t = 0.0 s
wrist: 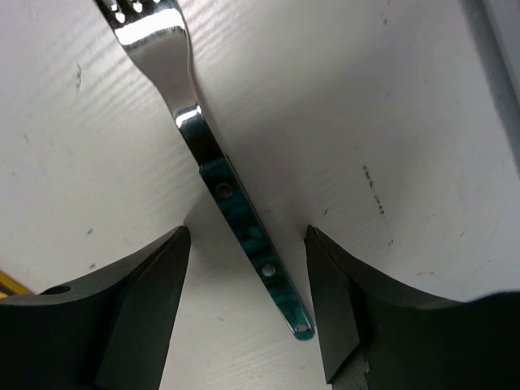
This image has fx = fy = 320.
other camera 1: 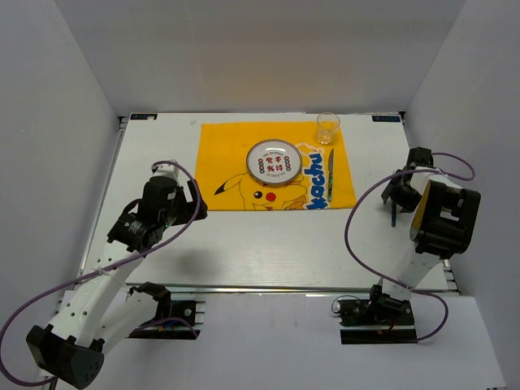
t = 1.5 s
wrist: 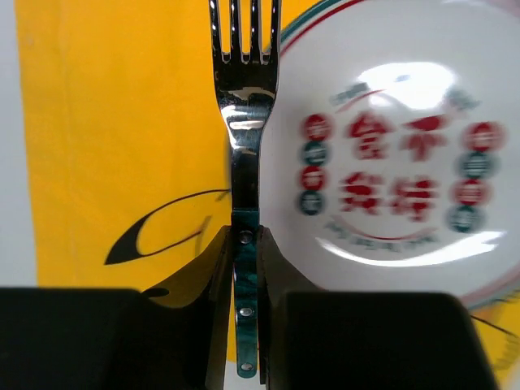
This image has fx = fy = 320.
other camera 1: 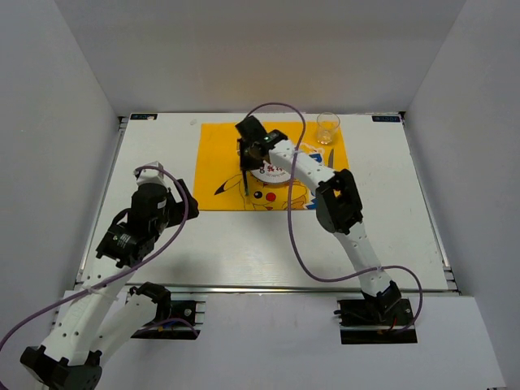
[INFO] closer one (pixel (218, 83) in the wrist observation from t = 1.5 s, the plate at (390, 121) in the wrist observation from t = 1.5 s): pixel (218, 83) in the wrist observation from t = 1.5 s
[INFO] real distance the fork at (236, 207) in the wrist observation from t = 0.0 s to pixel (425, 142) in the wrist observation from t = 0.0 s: 8 cm
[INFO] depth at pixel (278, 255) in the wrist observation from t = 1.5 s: 11 cm
